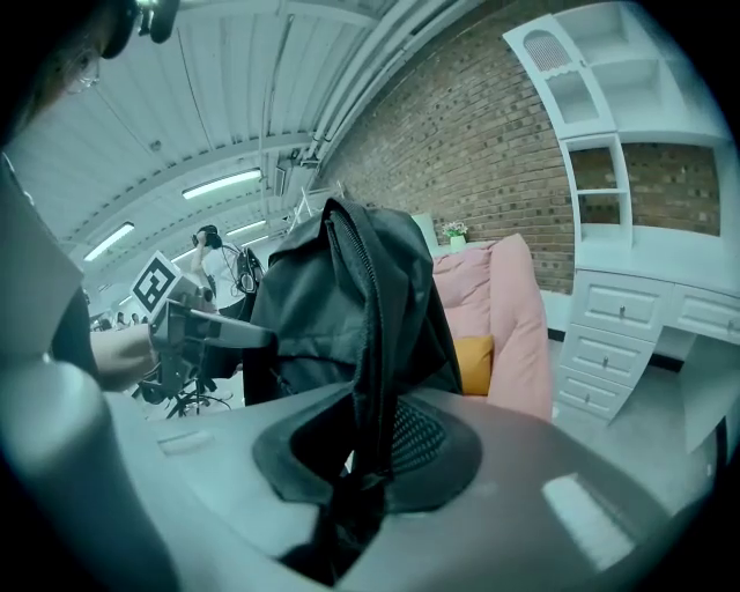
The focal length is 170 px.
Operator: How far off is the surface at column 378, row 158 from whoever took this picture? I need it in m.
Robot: 1.71 m
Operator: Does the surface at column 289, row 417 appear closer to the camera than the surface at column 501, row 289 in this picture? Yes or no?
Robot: yes
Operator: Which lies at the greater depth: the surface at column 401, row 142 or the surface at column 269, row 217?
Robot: the surface at column 269, row 217
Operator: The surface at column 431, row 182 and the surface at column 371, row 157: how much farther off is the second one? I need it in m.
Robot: 0.42 m
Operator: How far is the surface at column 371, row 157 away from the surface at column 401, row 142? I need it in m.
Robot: 0.52 m
